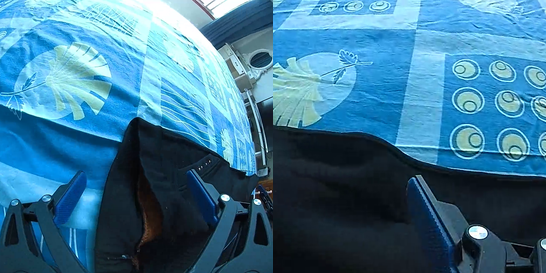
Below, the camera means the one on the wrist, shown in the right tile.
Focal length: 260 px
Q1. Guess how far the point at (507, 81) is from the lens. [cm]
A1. 28.8 cm.

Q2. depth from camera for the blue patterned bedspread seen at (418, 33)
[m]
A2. 0.339 m.

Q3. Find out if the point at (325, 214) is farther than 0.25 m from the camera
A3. No.

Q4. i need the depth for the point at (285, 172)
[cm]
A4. 18.3 cm.

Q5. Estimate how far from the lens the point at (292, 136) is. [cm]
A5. 21.9 cm.

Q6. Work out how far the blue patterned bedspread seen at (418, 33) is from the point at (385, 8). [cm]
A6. 9.3 cm.

